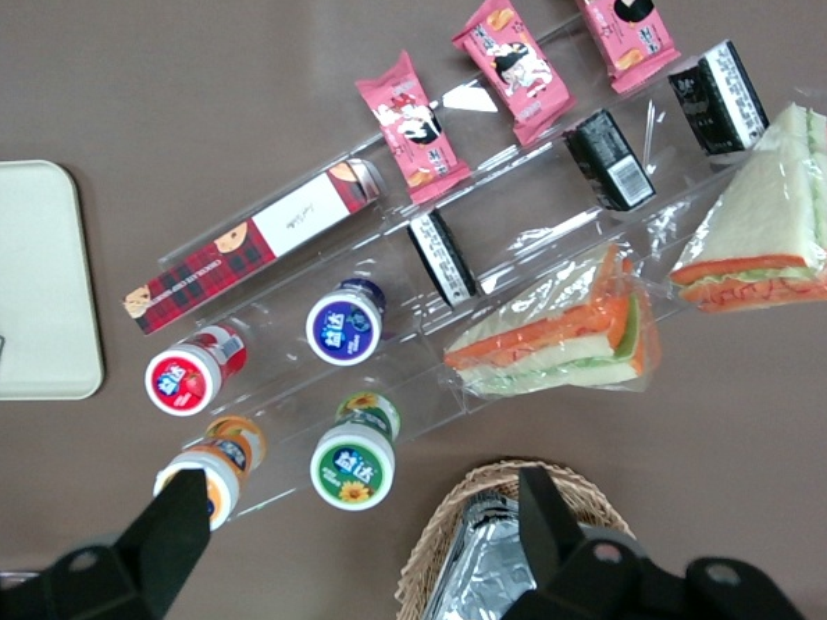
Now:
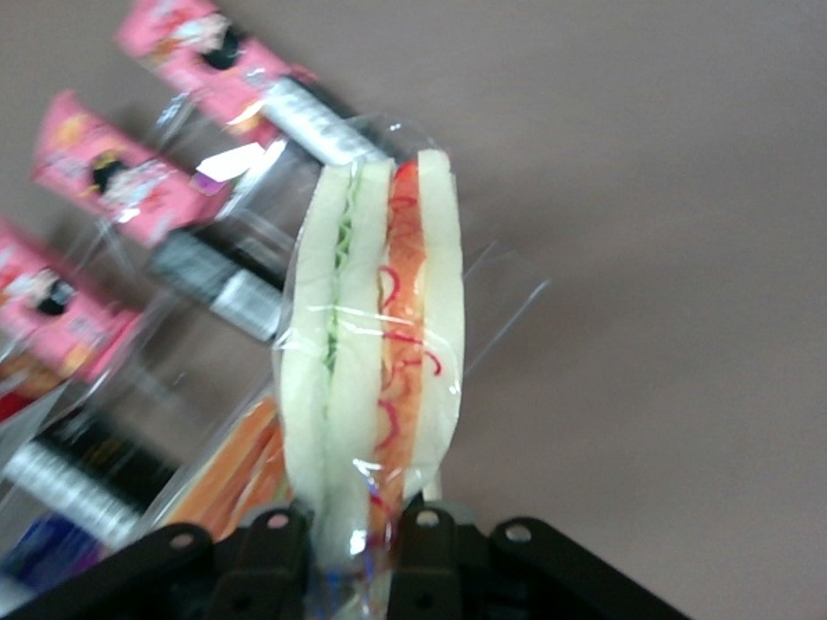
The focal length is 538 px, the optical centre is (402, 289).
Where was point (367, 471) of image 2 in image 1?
out of view
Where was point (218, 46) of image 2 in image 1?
[628, 3]
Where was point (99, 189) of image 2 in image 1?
[498, 67]
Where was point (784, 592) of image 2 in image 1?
[805, 562]
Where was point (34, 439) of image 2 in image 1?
[429, 214]
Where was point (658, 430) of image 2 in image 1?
[769, 404]
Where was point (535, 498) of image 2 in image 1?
[659, 421]
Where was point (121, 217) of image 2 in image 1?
[503, 92]
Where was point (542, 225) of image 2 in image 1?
hidden
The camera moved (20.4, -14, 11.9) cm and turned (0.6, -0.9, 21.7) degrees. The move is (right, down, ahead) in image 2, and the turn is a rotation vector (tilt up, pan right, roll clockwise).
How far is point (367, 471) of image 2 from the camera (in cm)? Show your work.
In image 1: out of view, so can't triangulate
Estimated depth: about 13.0 cm
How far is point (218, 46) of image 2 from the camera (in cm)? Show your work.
In image 1: (628, 3)
Lens distortion: small
With the camera's turn undone = (628, 3) rotated by (-0.6, 0.9, -21.7) degrees = (515, -56)
Shift in x = 515 - 218 = 297 px
Pixels from centre = 515 - 402 = 113 px
Depth = (focal length * move right - pixels from centre * move ahead) / shift = (538 * 20.4 - 113 * 11.9) / 297 = (10975.2 - 1344.7) / 297 = 9630.5 / 297 = 32.4 cm
